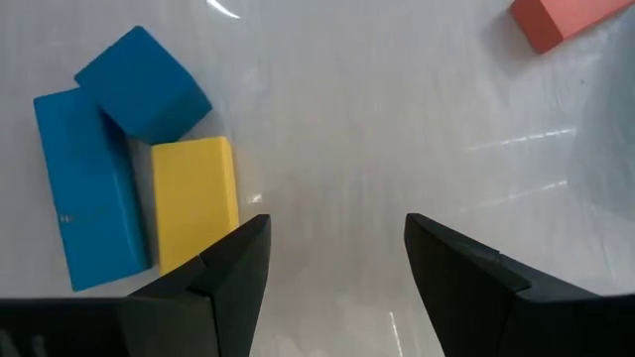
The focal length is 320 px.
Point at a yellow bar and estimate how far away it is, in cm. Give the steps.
Location: (193, 199)
Opposite edges: (155, 208), (236, 202)
Apparent size = sqrt((236 - 155)**2 + (208 - 202)**2) = 81 px
Actual size ~ 2.7 cm
Distance = focal length * actual size / apparent size = 320 * 2.7 / 81 = 10.7 cm
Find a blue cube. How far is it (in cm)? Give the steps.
Location: (142, 83)
Opposite edges: (114, 121), (176, 59)
Apparent size = sqrt((176 - 114)**2 + (121 - 59)**2) = 88 px
Actual size ~ 2.9 cm
Distance = focal length * actual size / apparent size = 320 * 2.9 / 88 = 10.5 cm
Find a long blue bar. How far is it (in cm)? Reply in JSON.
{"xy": [87, 188], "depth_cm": 11.0}
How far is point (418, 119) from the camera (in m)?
0.142
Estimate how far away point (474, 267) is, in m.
0.070
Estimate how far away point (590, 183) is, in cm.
14.5
